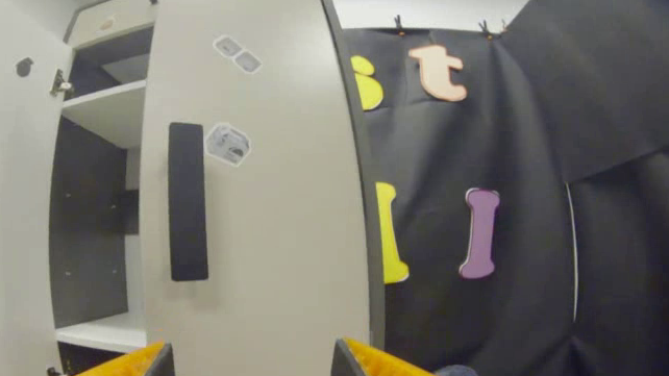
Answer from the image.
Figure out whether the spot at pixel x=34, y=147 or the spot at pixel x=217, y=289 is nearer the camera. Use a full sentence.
Of the spot at pixel x=217, y=289 and the spot at pixel x=34, y=147, the shallower in depth is the spot at pixel x=217, y=289.
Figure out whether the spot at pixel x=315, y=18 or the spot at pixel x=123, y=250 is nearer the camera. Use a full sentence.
Of the spot at pixel x=123, y=250 and the spot at pixel x=315, y=18, the shallower in depth is the spot at pixel x=315, y=18.
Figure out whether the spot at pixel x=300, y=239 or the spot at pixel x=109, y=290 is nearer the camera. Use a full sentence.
Of the spot at pixel x=109, y=290 and the spot at pixel x=300, y=239, the shallower in depth is the spot at pixel x=300, y=239.
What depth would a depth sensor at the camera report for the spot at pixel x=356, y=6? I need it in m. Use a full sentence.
In camera coordinates, the spot at pixel x=356, y=6 has a depth of 1.15 m.
